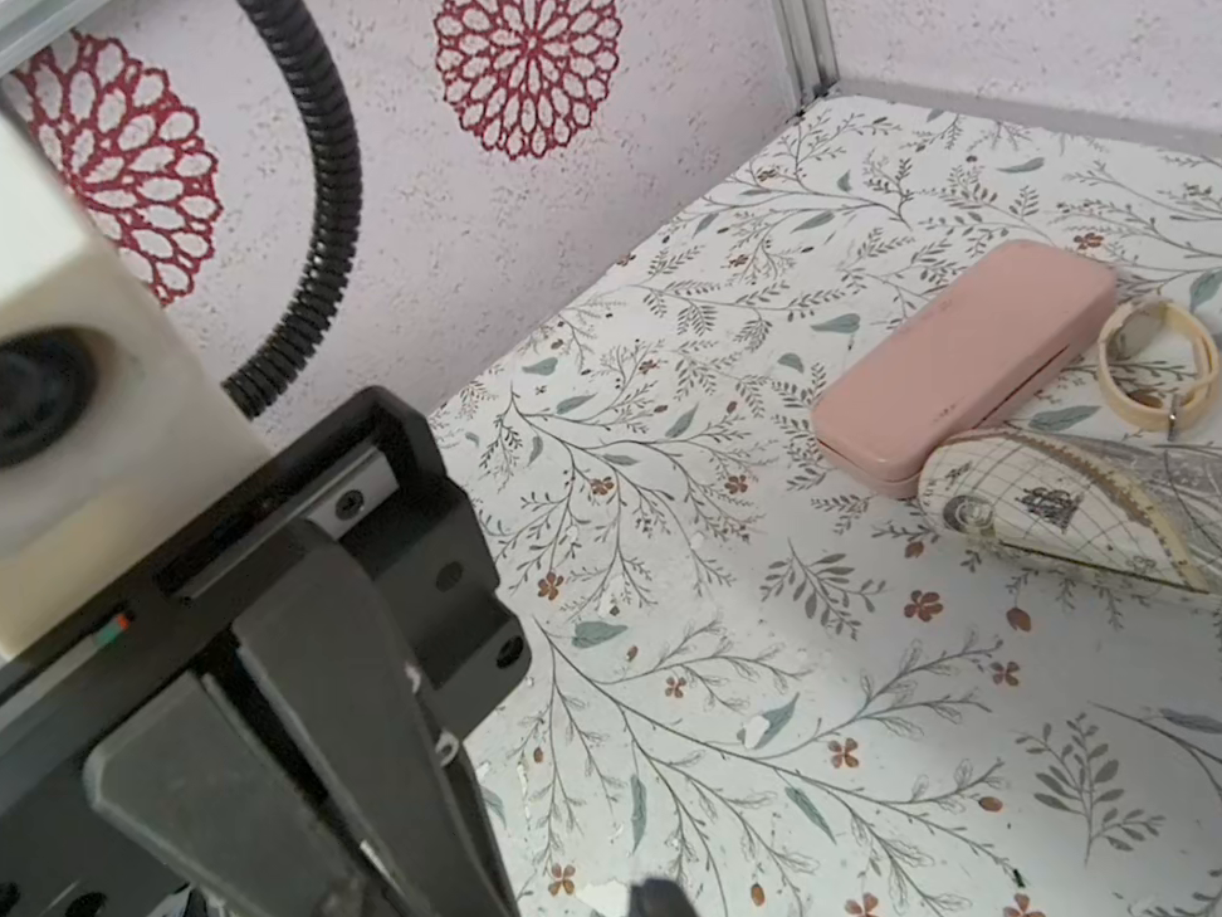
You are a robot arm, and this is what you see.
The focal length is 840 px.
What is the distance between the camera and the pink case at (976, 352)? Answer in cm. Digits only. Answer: 44.6
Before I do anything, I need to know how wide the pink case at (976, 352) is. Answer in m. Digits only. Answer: 0.071
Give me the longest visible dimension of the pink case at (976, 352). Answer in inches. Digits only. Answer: 6.7
